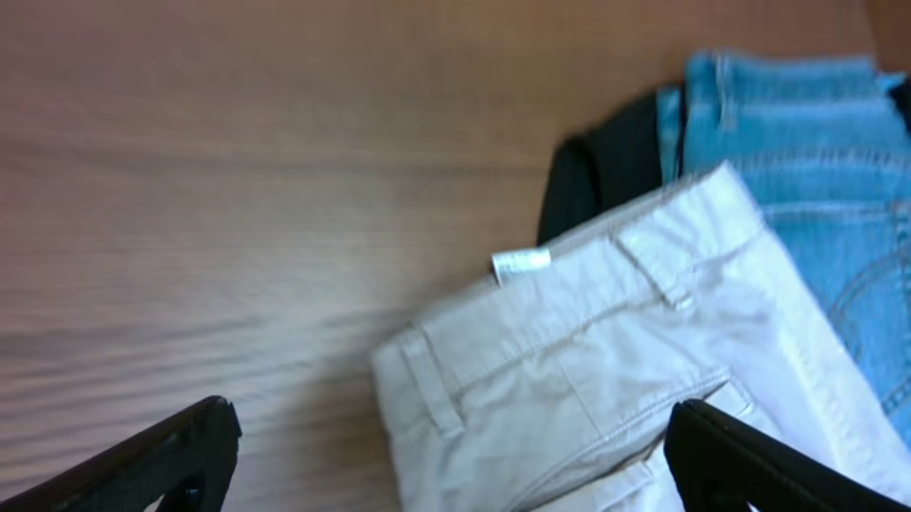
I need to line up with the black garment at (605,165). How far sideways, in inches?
right: 3.8 inches
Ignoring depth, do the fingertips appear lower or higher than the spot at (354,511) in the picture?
higher
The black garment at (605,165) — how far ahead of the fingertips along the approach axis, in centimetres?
21.9 centimetres
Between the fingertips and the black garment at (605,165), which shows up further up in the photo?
the black garment at (605,165)
